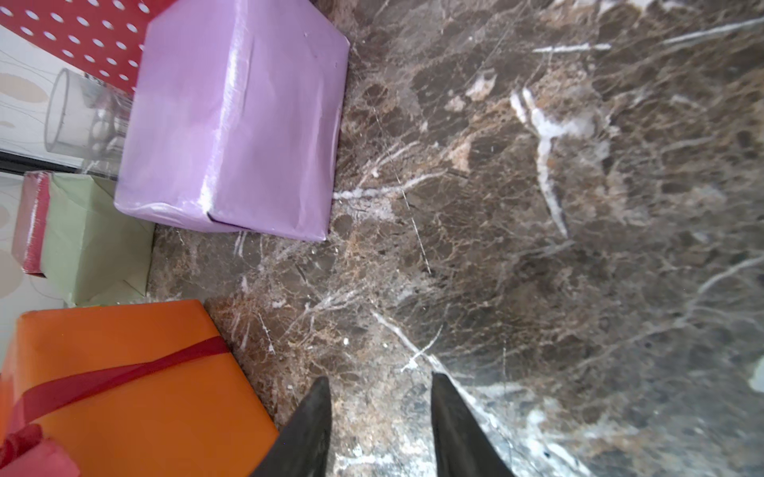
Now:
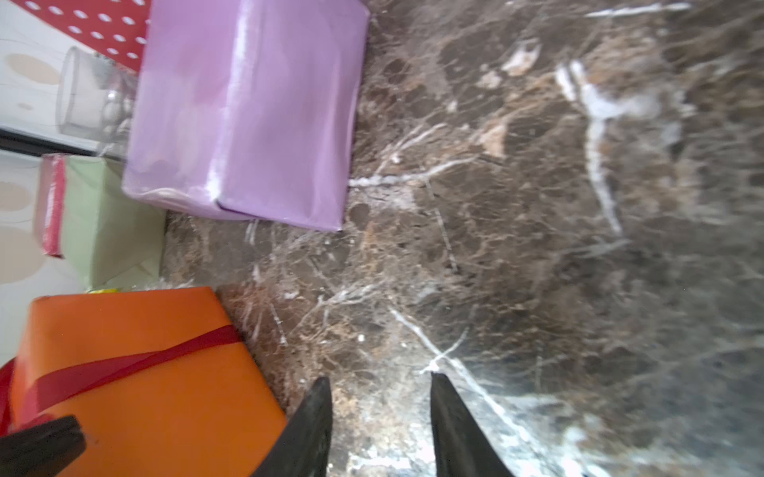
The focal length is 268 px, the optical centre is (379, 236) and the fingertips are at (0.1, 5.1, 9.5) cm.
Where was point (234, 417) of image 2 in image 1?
[222, 425]
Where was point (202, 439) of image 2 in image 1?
[191, 447]
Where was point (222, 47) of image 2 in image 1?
[215, 74]
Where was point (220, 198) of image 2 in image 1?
[212, 211]
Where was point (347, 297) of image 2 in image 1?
[332, 303]
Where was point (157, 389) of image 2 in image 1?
[147, 399]
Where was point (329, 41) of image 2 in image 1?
[313, 69]
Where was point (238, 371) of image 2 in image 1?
[226, 381]
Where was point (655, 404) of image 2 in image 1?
[601, 384]
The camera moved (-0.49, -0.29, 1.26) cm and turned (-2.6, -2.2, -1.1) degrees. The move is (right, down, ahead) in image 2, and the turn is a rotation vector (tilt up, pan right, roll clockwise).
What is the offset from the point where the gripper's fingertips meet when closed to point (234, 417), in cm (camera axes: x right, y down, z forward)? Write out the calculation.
Match in image 1: (222, 425)
Lens distortion: small
Without the rotation = (222, 425) rotated by (2.6, 2.2, 1.1) degrees = (237, 401)
Parallax in y = 401 - 417 = -16 px
Pixels from centre = 401 - 236 = 165 px
Depth = (focal length · move down - pixels from centre · move ahead) / parallax = (268 · (-0.29) - 165 · 1.26) / (-16) = (-77.72 - 207.9) / (-16) = -285.62 / (-16) = 17.9 cm
Right of the camera ≈ -9.7 cm
Down from the camera ≈ 11.3 cm
Offset = (right, down, depth) - fingertips = (-9.7, 11.3, 17.9) - (0.1, 5.1, 9.5) = (-9.8, 6.2, 8.4) cm
Would closing now pinch that exact spot? no
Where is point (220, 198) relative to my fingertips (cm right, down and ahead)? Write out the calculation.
Match in image 1: (212, 211)
Lens distortion: small
Without the rotation = (212, 211) rotated by (2.6, 2.2, 1.1) degrees = (226, 196)
Parallax in x = 226 - 220 = 6 px, too small to triangulate
Depth by eye ≈ 11.5 cm
Right of the camera ≈ -6.9 cm
Down from the camera ≈ -1.5 cm
Offset = (right, down, depth) - fingertips = (-6.9, -1.5, 11.5) - (0.1, 5.1, 9.5) = (-7.0, -6.6, 2.0) cm
Would closing now pinch that exact spot? no
